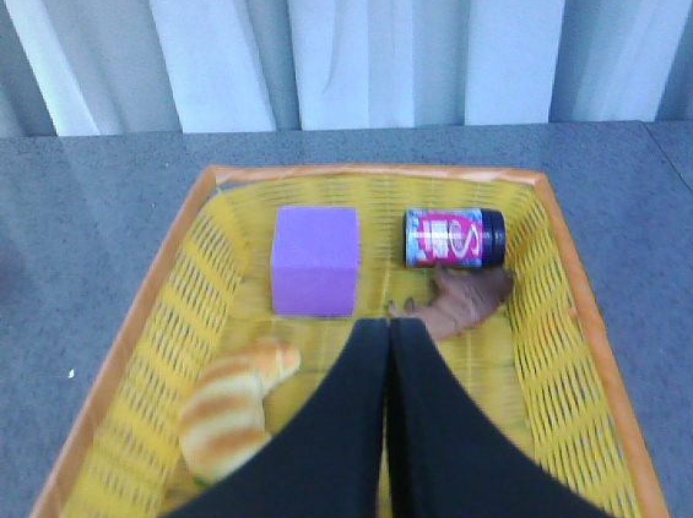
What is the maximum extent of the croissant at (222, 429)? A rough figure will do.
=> 10 centimeters
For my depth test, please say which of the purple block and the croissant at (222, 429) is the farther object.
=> the purple block
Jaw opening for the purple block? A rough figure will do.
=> 6 centimeters
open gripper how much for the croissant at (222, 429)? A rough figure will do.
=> 5 centimeters
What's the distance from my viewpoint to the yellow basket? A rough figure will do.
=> 40 centimeters
